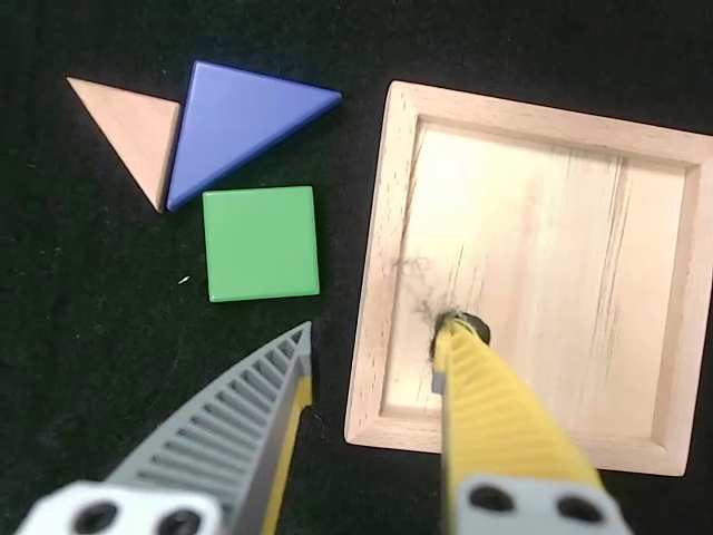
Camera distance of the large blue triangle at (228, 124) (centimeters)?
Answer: Roughly 16.1 centimeters
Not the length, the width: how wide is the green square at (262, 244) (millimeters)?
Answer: Roughly 35 millimeters
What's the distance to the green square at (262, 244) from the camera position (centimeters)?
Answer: Roughly 16.1 centimeters
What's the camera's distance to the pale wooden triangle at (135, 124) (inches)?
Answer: Roughly 6.4 inches
